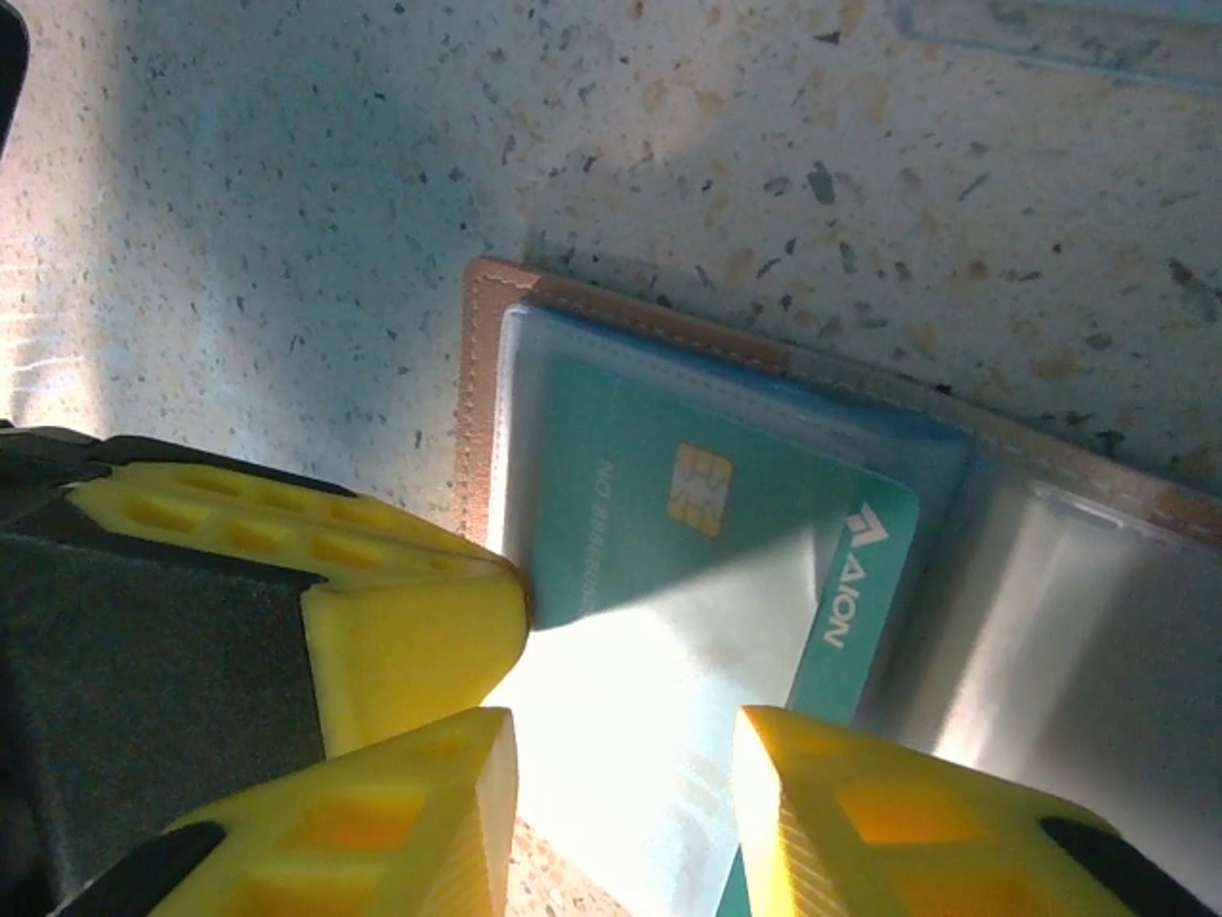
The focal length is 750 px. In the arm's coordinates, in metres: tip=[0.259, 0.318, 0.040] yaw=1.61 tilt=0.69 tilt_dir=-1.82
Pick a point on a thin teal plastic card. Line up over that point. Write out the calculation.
Thin teal plastic card: pixel (650, 507)
Where the gripper would land: (694, 687)
Offset right in the picture ≈ -0.008 m
Offset up in the picture ≈ 0.025 m
Picture right, in the arm's axes = (cos(yaw), sin(yaw)) = (cos(1.61), sin(1.61)) = (-0.039, 0.999)
Picture up, in the arm's axes = (-sin(yaw), cos(yaw)) = (-0.999, -0.039)
Move = offset right × picture right + offset up × picture up = -0.008 × (-0.039, 0.999) + 0.025 × (-0.999, -0.039) = (-0.025, -0.009) m
New position = tip + move = (0.259, 0.318) + (-0.025, -0.009) = (0.234, 0.309) m
Length of the move = √((-0.025)² + (-0.009)²) = 0.027 m
Lined up before the move (within 0.02 m)? 0.027 ≥ 0.02, so no
